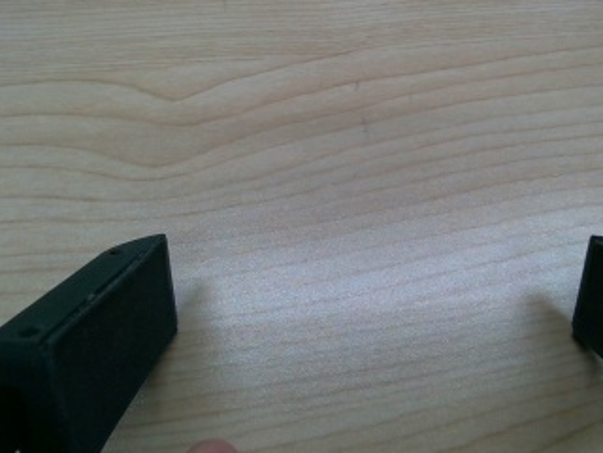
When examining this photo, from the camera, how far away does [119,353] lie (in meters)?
0.071

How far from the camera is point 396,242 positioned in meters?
0.110

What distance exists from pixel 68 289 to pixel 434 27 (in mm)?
143

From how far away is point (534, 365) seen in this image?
0.307 feet

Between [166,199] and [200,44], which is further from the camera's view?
[200,44]

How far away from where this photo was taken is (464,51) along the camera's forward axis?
0.457ft

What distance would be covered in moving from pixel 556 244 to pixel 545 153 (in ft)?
0.100

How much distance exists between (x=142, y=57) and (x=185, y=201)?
6.2cm

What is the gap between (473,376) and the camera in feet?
0.307

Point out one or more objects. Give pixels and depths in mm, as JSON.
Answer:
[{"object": "table", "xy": [334, 142], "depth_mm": 125}]

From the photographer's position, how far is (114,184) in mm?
124

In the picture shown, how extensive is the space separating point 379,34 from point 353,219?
7.6 cm

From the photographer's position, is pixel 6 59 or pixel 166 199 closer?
pixel 166 199

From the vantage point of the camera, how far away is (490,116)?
4.97 inches

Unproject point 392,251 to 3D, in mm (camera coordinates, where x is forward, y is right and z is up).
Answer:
(109, 25, -7)

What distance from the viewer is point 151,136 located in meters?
0.130

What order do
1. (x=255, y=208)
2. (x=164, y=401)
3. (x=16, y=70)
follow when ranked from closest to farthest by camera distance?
(x=164, y=401) < (x=255, y=208) < (x=16, y=70)

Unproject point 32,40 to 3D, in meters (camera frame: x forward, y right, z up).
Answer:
(0.154, -0.096, 0.067)
